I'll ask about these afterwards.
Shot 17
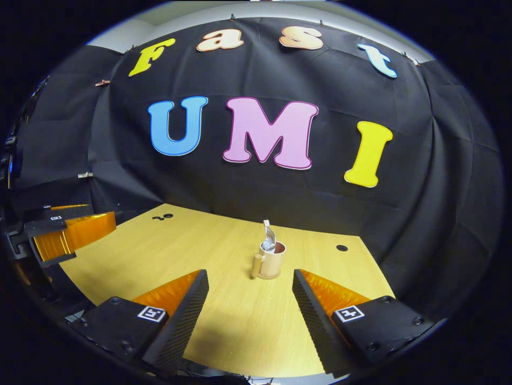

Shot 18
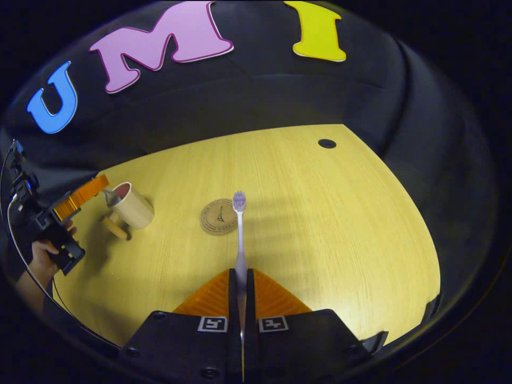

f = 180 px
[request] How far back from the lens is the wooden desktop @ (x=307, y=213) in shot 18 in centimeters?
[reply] ~32.1 centimetres.
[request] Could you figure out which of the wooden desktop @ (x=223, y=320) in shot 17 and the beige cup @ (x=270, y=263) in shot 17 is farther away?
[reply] The beige cup.
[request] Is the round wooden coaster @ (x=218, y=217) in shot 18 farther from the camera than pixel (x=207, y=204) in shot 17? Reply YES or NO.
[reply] NO.
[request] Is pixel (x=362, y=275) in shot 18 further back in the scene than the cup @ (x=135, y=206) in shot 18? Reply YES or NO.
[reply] NO.
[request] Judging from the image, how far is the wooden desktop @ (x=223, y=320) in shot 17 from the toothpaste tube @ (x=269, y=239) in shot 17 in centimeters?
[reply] ~25.8 centimetres.
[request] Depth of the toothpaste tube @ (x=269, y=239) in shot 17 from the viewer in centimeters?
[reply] ~41.6 centimetres.
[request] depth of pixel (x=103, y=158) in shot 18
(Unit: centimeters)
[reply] ~47.5 centimetres.
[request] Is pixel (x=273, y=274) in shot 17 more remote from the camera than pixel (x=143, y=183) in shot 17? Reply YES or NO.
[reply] NO.
